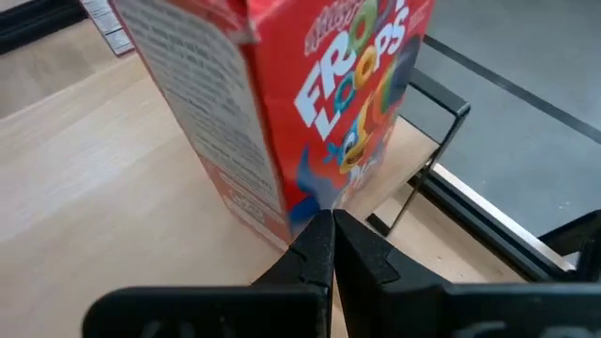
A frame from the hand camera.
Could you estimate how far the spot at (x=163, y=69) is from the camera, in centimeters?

6.9 centimeters.

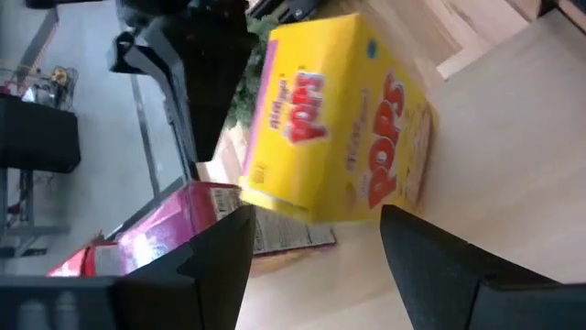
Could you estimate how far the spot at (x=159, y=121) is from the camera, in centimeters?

201.0 centimeters.

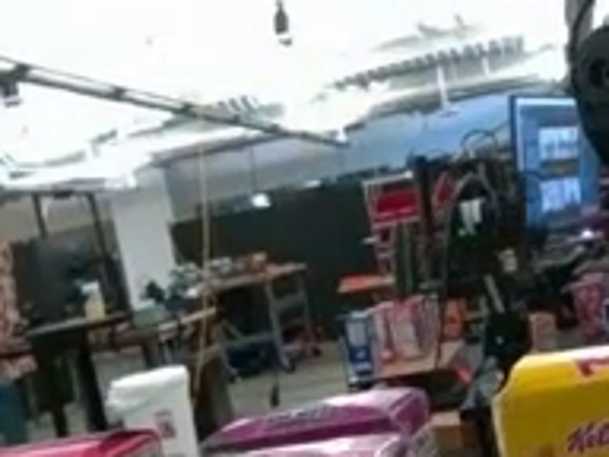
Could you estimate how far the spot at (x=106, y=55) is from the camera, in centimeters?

555.3 centimeters.

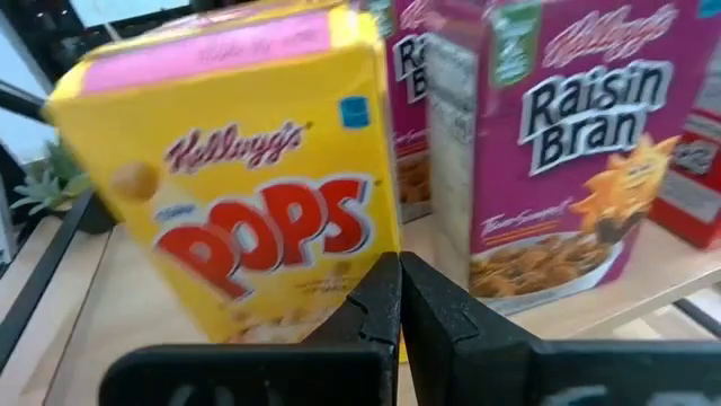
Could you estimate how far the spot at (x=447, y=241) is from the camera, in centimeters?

15.4 centimeters.

